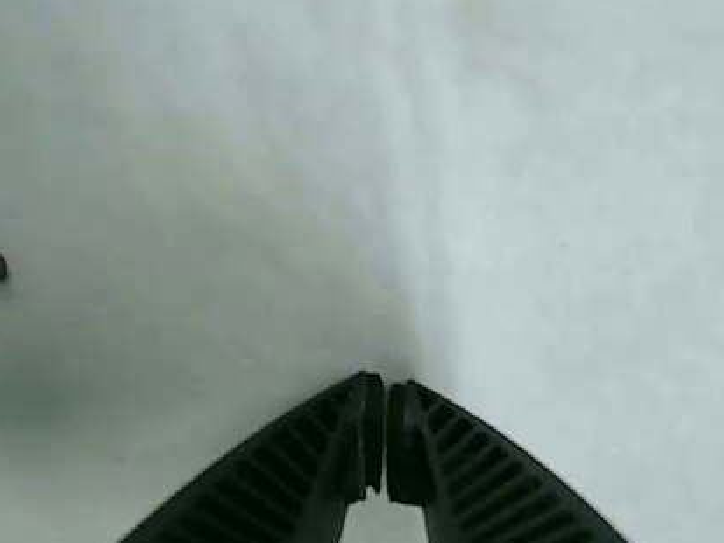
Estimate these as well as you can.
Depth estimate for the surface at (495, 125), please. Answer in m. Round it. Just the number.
0.12
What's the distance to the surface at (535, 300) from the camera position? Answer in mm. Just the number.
131
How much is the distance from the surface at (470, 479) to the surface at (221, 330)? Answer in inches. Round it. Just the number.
2
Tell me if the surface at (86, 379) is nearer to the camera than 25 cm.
yes
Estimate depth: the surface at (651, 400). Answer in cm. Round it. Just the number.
14
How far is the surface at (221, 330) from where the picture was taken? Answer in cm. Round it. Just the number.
13
